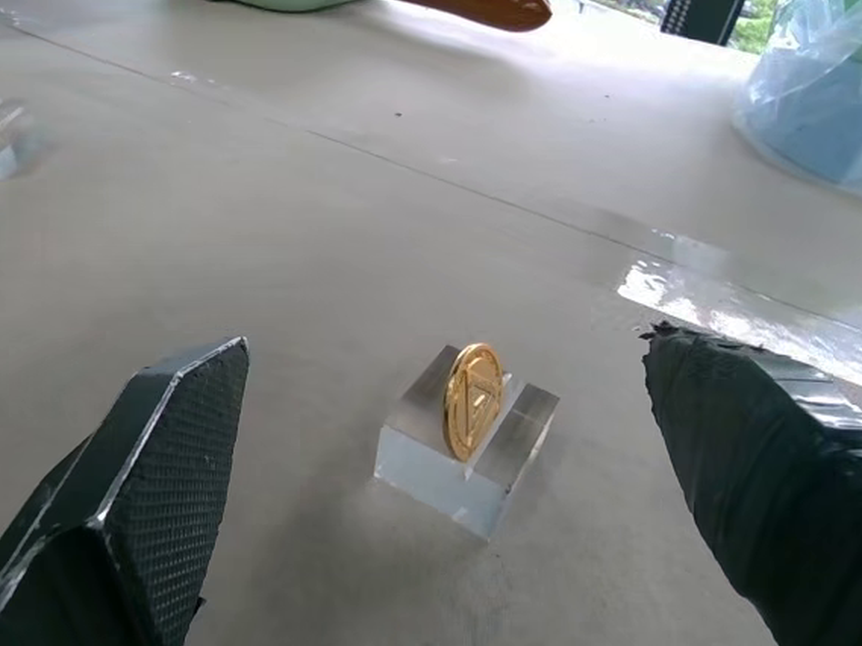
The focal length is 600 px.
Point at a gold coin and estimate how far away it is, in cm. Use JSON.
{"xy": [473, 398], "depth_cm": 13.2}
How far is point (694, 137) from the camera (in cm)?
39.3
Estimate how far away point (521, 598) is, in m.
0.129
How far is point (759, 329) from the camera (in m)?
0.229
